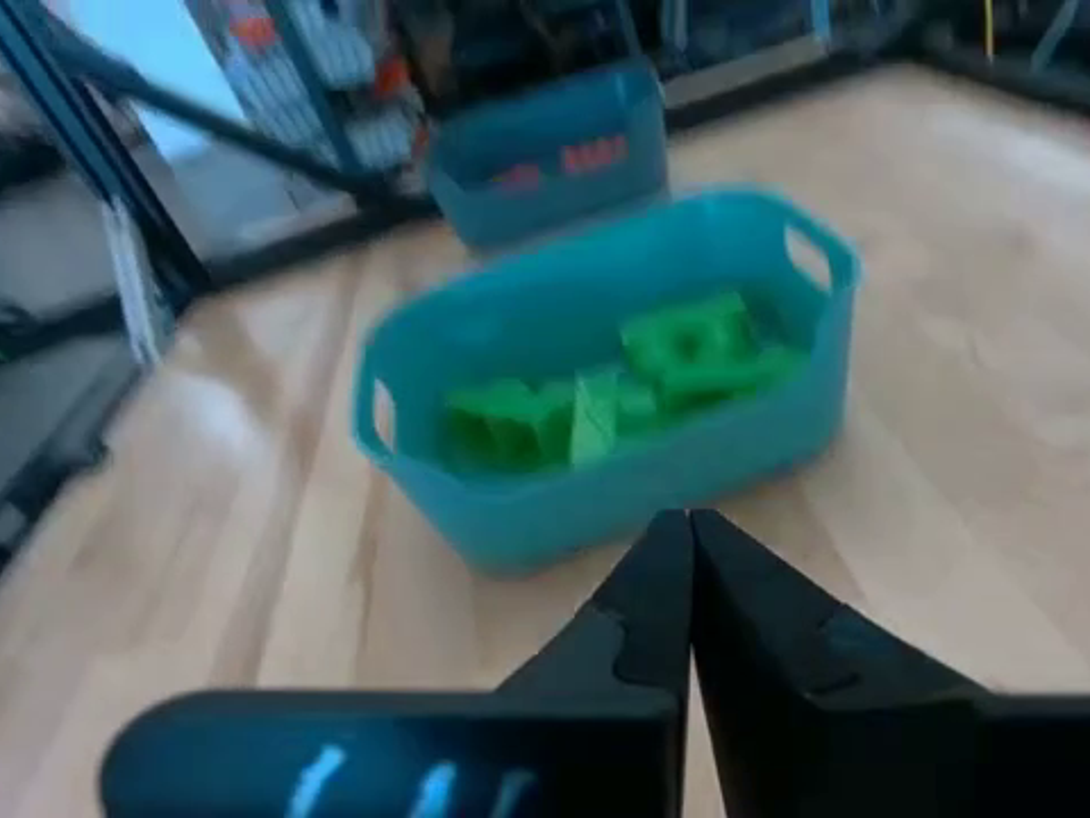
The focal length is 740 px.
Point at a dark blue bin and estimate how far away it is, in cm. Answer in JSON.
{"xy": [507, 146], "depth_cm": 66.7}
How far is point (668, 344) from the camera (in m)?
0.361
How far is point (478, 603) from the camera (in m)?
0.294
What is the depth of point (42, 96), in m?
0.584
